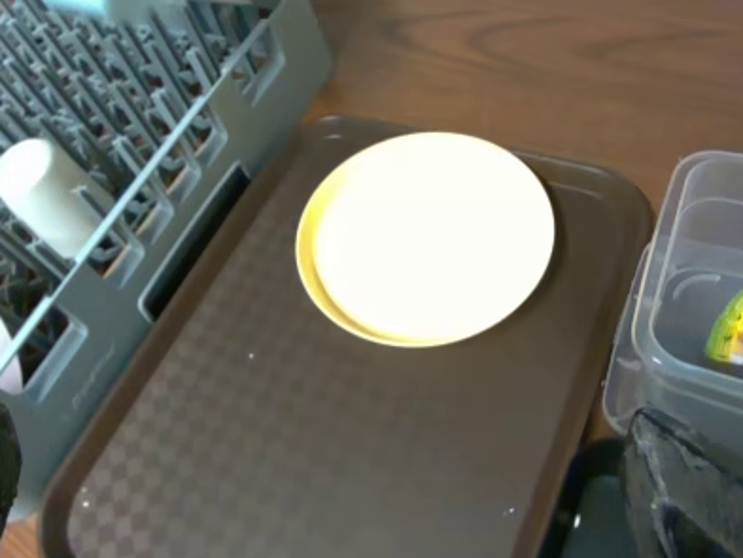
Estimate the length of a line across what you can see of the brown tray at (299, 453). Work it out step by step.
True size ≈ 30.0 cm
Edges: (164, 317), (573, 451)
Apparent size = √((573 − 164)² + (451 − 317)²) = 430 px
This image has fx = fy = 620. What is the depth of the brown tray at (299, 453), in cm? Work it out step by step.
Depth = focal length × true size / apparent size = 620 × 30.0 / 430 = 43.3 cm
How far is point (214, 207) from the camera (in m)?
0.511
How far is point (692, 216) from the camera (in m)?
0.356
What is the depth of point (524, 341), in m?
0.397
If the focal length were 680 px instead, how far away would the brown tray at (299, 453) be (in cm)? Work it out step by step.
Depth = focal length × true size / apparent size = 680 × 30.0 / 430 = 47.4 cm
